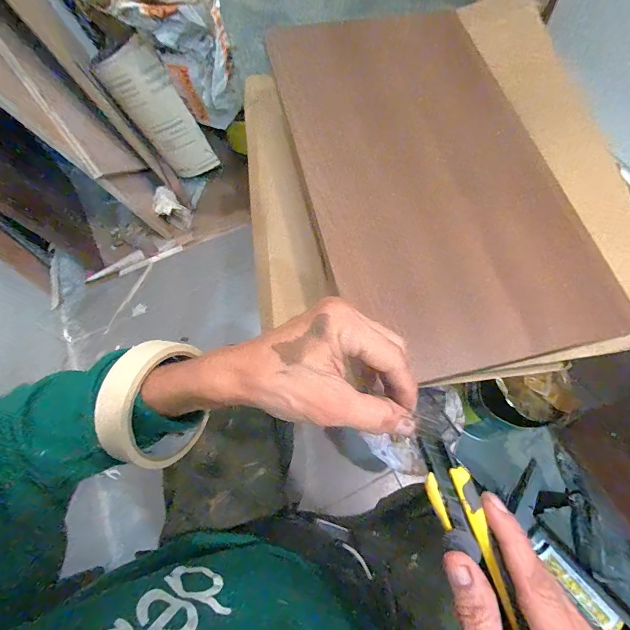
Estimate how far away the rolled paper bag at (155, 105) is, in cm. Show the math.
Edge pixels: (117, 47), (193, 177)
True size: about 40.1 cm
Size in pixels = sqrt((193 - 117)^2 + (177 - 47)^2) = 151 px
Focal length: about 380 px
Depth = focal length * true size / size in pixels = 380 * 40.1 / 151 = 100.9 cm
